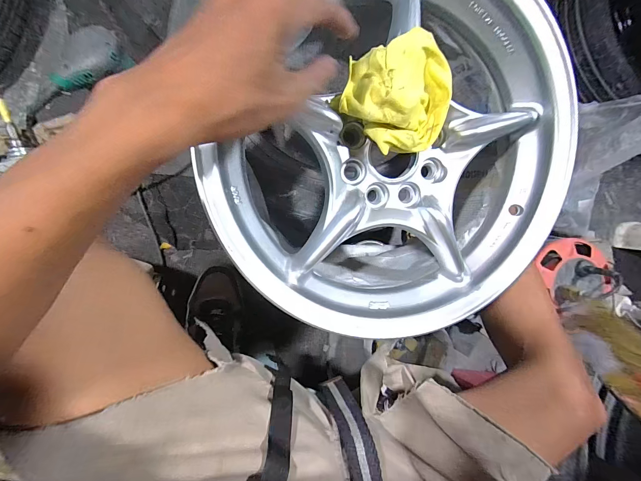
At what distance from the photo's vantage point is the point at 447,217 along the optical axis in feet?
1.138

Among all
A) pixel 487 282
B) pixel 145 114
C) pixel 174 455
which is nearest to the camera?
pixel 145 114

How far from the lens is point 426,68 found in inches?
12.03

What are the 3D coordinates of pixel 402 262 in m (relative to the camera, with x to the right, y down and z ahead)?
(0.126, 0.033, 0.467)

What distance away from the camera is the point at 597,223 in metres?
0.735

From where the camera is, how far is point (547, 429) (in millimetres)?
394

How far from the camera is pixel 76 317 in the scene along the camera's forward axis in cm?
22.0

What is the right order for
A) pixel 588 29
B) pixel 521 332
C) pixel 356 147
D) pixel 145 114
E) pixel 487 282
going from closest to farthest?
pixel 145 114 → pixel 356 147 → pixel 487 282 → pixel 521 332 → pixel 588 29

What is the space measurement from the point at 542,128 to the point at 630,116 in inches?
13.33

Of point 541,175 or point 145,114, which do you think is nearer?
point 145,114

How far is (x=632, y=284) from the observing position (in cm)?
77.5

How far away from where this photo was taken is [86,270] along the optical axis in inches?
8.94

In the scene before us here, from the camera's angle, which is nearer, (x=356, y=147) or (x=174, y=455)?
(x=174, y=455)

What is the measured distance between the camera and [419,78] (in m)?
0.304

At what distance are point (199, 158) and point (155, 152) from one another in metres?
0.131

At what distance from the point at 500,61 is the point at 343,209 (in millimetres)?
257

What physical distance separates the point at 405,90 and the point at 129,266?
29.6 centimetres

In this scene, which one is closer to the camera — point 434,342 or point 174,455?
point 174,455

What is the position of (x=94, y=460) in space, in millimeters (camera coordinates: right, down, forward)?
(-177, 172, 236)

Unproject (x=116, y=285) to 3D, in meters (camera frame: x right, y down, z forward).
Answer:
(-0.168, 0.037, 0.249)

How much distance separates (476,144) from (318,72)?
0.699ft

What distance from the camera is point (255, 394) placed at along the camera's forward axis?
1.106 ft

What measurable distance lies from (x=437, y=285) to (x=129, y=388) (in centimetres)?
34.2
